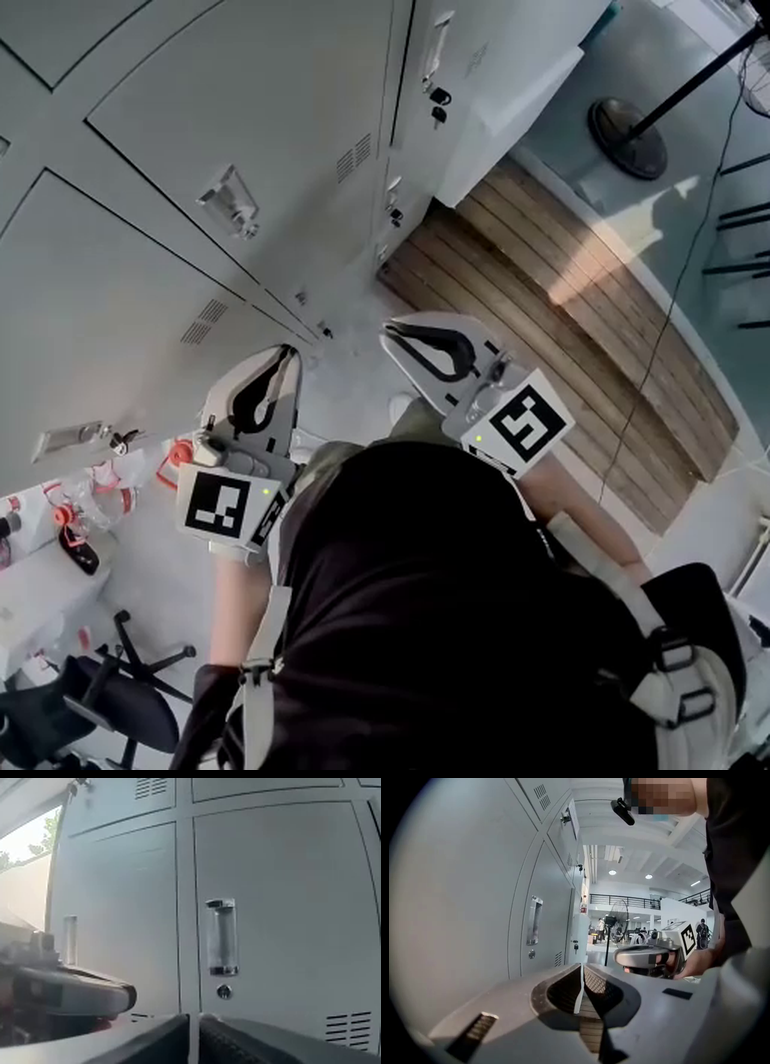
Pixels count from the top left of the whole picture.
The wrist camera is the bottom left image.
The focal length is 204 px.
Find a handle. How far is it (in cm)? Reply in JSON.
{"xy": [223, 937], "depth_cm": 28.7}
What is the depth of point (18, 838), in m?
1.791
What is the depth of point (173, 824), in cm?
33.1
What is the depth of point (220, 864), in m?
0.301
